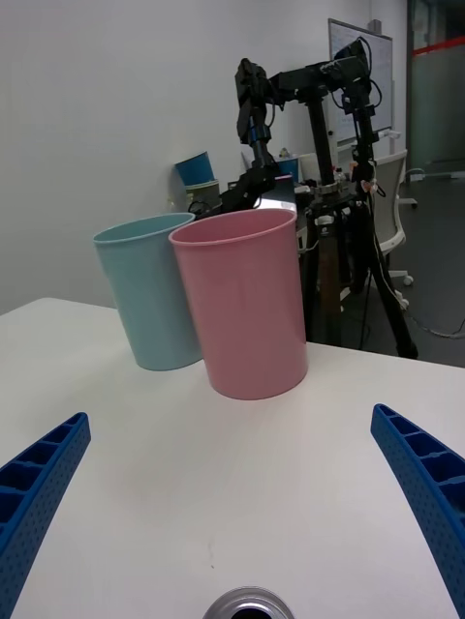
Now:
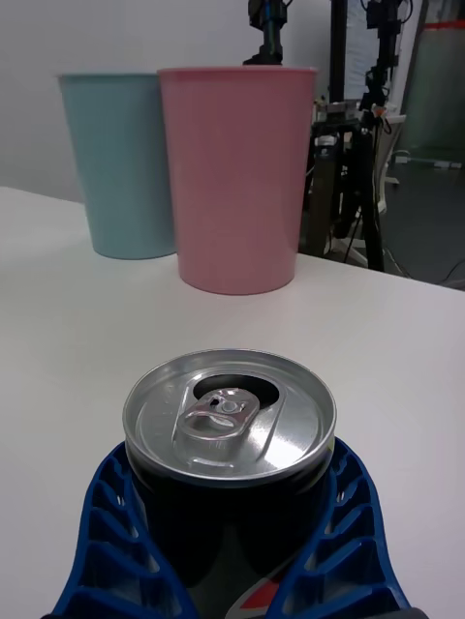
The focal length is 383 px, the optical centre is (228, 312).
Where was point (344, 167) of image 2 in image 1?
[348, 234]
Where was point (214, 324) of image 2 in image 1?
[242, 433]
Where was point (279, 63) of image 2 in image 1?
[270, 172]
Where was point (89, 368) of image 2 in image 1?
[146, 492]
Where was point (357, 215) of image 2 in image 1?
[369, 271]
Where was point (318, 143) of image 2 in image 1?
[318, 223]
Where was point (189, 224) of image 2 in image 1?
[210, 348]
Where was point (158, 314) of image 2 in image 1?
[195, 428]
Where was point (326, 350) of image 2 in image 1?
[337, 451]
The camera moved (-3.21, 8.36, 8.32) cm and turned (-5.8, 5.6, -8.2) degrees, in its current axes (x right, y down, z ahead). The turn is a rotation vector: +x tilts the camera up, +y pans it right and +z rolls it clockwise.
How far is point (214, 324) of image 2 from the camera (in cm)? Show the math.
Match in image 1: (242, 433)
Lens distortion: small
Without the rotation = (242, 433) rotated by (5.8, -5.6, 8.2) degrees = (190, 390)
Parallax in y = 390 - 324 = 66 px
Pixels from centre = 390 - 312 = 78 px
Depth = (focal length × move down - pixels from centre × move ahead) / parallax = (383 × 8.36 - 78 × 8.32) / 66 = (3201.88 - 648.96) / 66 = 2552.92 / 66 = 38.7 cm
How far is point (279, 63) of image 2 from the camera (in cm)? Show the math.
Match in image 1: (270, 172)
Lens distortion: too large to triangulate
Depth by eye ≈ 63.8 cm
